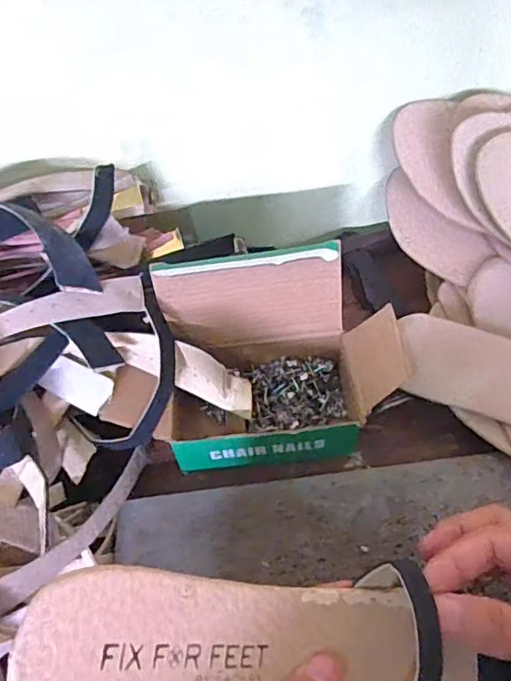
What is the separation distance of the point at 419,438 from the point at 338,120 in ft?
0.776

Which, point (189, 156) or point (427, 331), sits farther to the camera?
point (189, 156)

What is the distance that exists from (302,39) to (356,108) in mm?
65

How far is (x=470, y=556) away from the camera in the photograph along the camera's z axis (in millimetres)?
243

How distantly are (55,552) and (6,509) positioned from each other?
1.44 inches

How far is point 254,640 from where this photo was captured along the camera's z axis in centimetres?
21.5

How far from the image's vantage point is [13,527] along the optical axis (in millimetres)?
304

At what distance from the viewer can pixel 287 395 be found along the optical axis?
15.31 inches

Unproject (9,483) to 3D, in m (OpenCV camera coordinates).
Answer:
(-0.140, 0.082, 0.318)

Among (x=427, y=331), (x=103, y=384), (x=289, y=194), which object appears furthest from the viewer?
(x=289, y=194)

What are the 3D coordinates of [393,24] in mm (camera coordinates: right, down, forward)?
(88, -200, 355)

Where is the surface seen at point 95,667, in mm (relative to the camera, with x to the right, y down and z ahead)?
(-53, 108, 184)

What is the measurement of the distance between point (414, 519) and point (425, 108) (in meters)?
0.280

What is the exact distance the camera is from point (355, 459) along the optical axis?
377mm

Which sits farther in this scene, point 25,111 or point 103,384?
point 25,111

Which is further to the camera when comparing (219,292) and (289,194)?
(289,194)

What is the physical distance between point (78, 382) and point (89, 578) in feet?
0.538

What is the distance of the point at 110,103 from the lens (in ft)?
1.350

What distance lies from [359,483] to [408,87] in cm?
27.3

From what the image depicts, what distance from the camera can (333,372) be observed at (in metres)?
0.399

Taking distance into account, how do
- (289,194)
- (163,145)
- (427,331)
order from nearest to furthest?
(427,331) < (163,145) < (289,194)

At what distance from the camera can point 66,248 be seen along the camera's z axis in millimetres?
314

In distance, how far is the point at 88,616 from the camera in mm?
185
